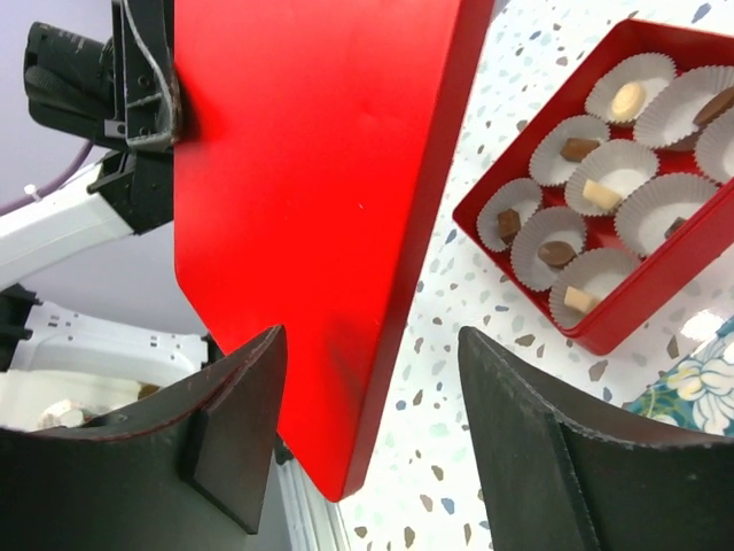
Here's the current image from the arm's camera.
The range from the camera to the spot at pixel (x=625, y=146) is forty-one centimetres.
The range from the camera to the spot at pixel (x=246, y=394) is ten centimetres.
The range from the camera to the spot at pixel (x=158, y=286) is eighty-five centimetres.
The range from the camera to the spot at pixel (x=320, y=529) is fifty-three centimetres.
